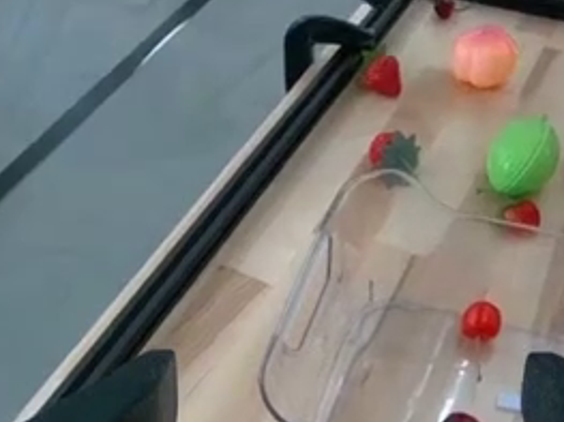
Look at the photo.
Query: For my lab report, what is the width of the bright green toy fruit @ (524,153)?
1) 104mm 2) 49mm
Result: 2) 49mm
